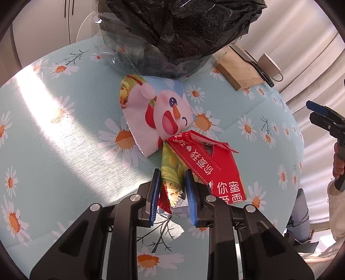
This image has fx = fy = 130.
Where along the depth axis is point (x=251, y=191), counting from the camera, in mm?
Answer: About 167 millimetres.
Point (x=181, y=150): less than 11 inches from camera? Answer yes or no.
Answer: Yes.
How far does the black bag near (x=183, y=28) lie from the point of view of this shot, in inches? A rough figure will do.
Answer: Looks like 3 inches.
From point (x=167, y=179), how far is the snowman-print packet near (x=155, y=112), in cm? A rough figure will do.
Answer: About 6 centimetres.
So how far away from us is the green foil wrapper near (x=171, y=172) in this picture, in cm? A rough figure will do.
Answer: Its depth is about 11 centimetres.
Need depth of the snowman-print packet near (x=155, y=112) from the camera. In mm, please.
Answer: Around 124 millimetres.
